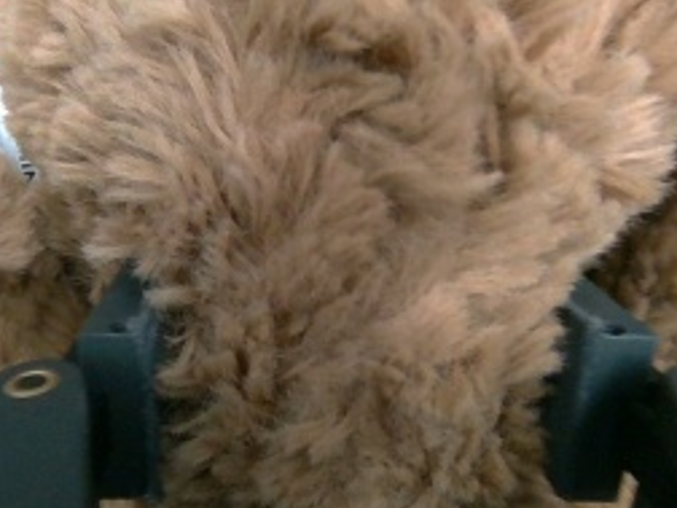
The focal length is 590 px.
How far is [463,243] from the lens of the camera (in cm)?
8.2

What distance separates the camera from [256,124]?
0.078 m

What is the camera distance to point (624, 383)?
0.076m

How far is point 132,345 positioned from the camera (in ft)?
0.241

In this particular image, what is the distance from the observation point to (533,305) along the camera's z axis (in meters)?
0.083

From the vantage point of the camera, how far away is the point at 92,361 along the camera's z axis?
74 millimetres

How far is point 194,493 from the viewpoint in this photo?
0.276 ft

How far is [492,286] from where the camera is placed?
82 mm
